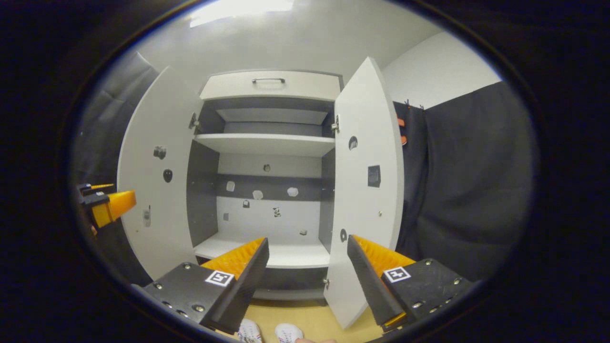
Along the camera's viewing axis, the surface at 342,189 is 0.377 m out.
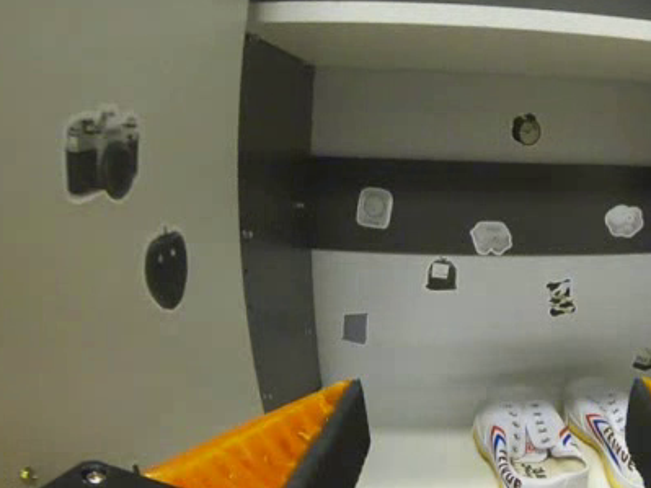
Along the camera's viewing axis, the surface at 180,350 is 0.255 m out.
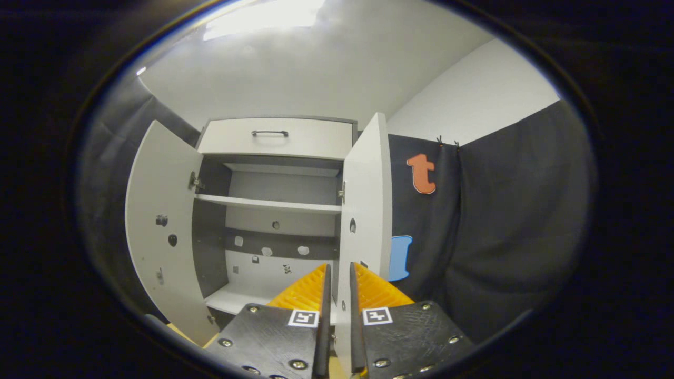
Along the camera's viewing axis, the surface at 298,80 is 1.380 m out.
